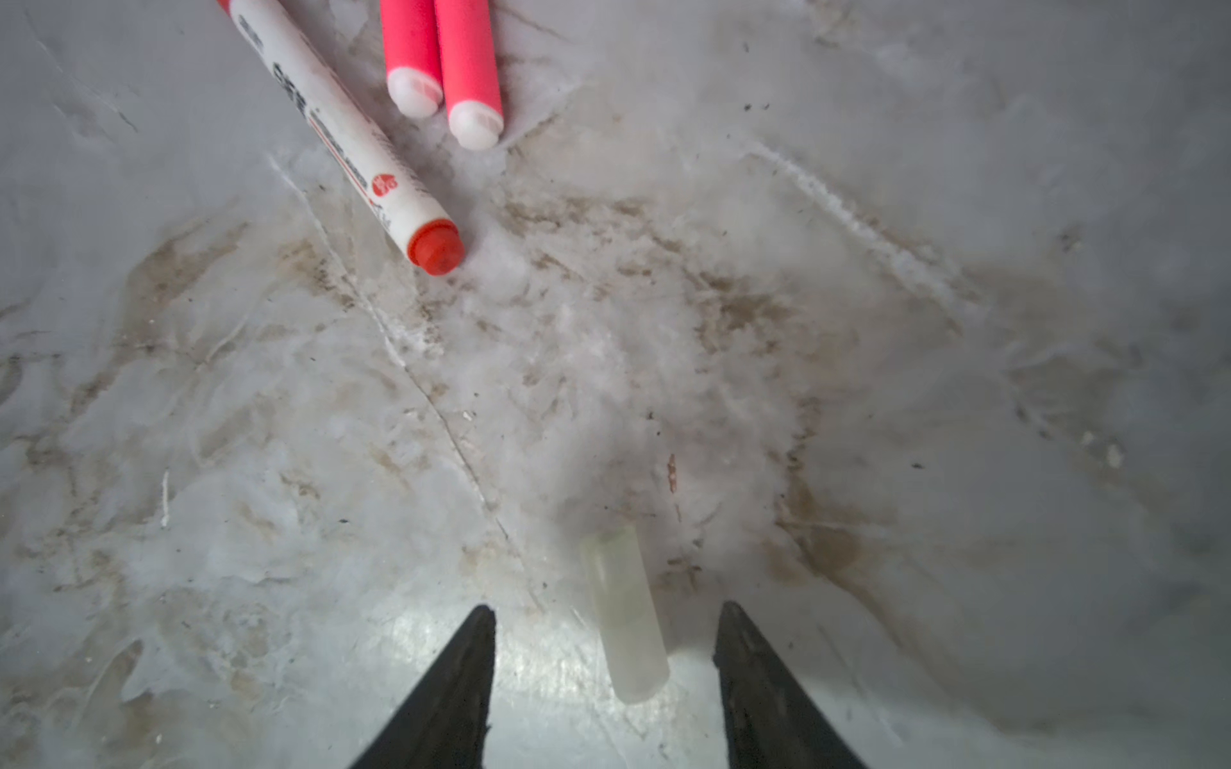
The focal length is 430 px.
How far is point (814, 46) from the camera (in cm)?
11.2
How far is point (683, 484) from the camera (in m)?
0.115
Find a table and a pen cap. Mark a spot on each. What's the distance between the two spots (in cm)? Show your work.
Table: pixel (931, 399), depth ≈ 10.4 cm
Pen cap: pixel (624, 598), depth ≈ 11.7 cm
Offset in the image plane ≈ 9.0 cm
Depth offset = 11.7 - 10.4 = 1.3 cm
Straight-line distance = √(offset in the image plane² + depth offset²) = √(9.0² + 1.3²) = 9.1 cm
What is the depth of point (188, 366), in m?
0.152
